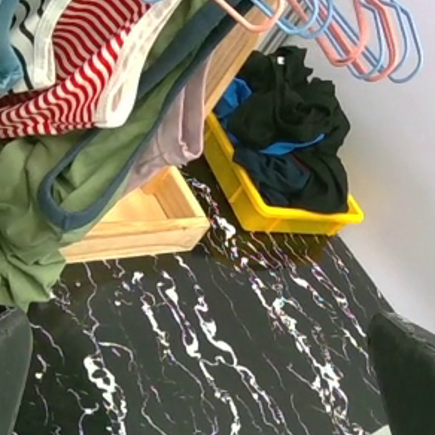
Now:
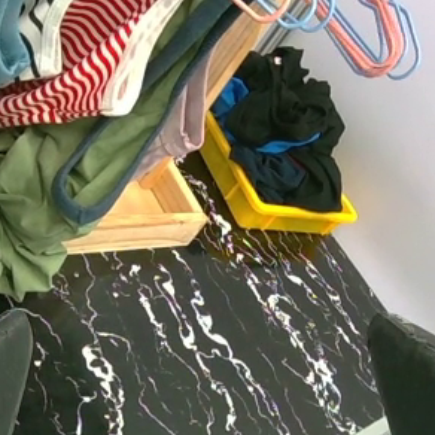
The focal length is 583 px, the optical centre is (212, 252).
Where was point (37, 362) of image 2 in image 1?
[39, 374]
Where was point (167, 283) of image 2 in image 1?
[170, 290]
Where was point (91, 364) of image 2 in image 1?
[93, 375]
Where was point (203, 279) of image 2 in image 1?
[207, 284]
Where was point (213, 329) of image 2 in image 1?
[217, 336]
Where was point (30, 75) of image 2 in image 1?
[23, 87]
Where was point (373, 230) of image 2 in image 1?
[380, 230]
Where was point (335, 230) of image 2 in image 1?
[342, 230]
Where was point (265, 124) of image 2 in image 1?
[269, 125]
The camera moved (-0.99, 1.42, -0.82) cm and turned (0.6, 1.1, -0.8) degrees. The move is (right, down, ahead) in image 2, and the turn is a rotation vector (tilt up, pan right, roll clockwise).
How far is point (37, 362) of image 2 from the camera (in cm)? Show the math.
In image 1: (39, 374)
Lens distortion: small
Without the rotation = (39, 374) rotated by (-0.6, -1.1, 0.8) degrees = (25, 379)
Disparity in y = 379 - 362 = 17 px
Pixels from centre = 379 - 252 = 127 px
Depth = (focal length * move down - pixels from centre * move ahead) / disparity = (583 * 1.42 - 127 * (-0.82)) / 17 = (827.86 - (-104.14)) / 17 = 932 / 17 = 54.8 cm
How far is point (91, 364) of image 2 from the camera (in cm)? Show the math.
In image 1: (93, 375)
Lens distortion: small
Without the rotation = (93, 375) rotated by (-0.6, -1.1, 0.8) degrees = (79, 380)
Disparity in y = 380 - 364 = 16 px
Pixels from centre = 380 - 252 = 128 px
Depth = (focal length * move down - pixels from centre * move ahead) / disparity = (583 * 1.42 - 128 * (-0.82)) / 16 = (827.86 - (-104.96)) / 16 = 932.82 / 16 = 58.3 cm
